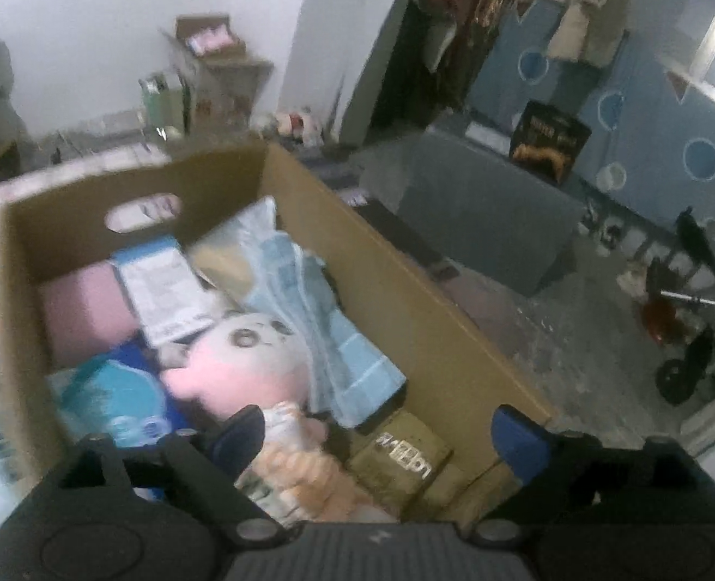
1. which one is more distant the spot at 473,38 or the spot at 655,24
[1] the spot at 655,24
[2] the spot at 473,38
[2]
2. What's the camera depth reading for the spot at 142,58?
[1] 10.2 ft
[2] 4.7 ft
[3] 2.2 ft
[2]
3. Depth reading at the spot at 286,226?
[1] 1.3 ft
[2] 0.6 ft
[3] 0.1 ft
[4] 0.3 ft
[1]
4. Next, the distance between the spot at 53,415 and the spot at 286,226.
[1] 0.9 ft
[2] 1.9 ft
[1]
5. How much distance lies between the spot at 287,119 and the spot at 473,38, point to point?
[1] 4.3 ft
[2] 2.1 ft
[1]
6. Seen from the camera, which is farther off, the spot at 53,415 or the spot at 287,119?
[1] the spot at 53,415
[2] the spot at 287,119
[2]
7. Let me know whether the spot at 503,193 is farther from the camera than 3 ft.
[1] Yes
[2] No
[1]
